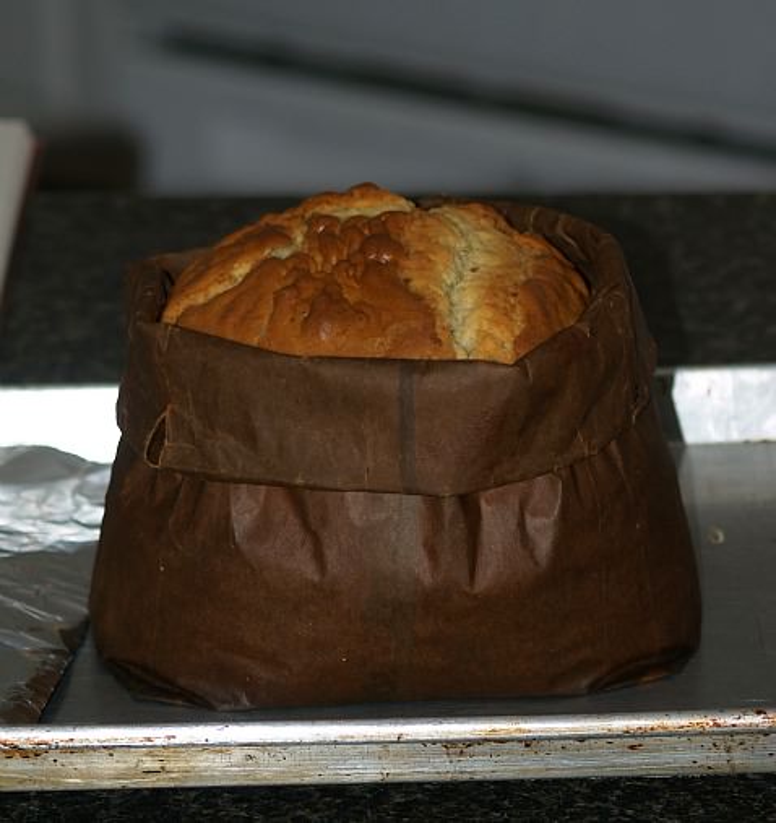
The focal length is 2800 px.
The true width of the brown paper bag at pixel x=393, y=512 is 206 millimetres.
Relative to the camera, the brown paper bag at pixel x=393, y=512 sits at a depth of 991 millimetres.
A straight line from the brown paper bag at pixel x=393, y=512 to the baked bread loaf at pixel x=380, y=281 would be 87 millimetres long.
